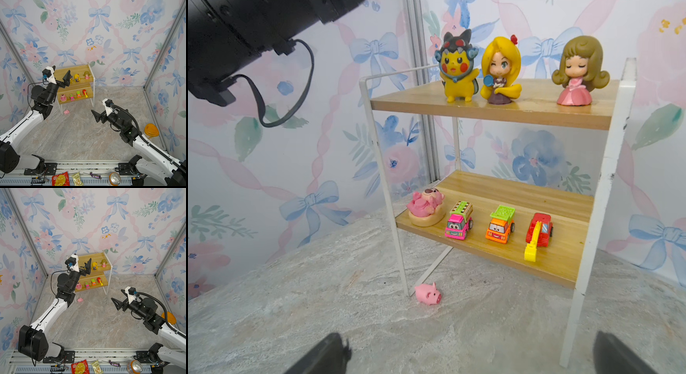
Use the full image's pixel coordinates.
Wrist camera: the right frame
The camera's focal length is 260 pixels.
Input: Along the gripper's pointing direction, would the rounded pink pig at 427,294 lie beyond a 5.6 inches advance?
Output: Yes.
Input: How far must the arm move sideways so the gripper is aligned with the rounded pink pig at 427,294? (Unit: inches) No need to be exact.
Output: Seen from the wrist camera, the rounded pink pig at 427,294 is offset from the fingertips by 3 inches to the left.
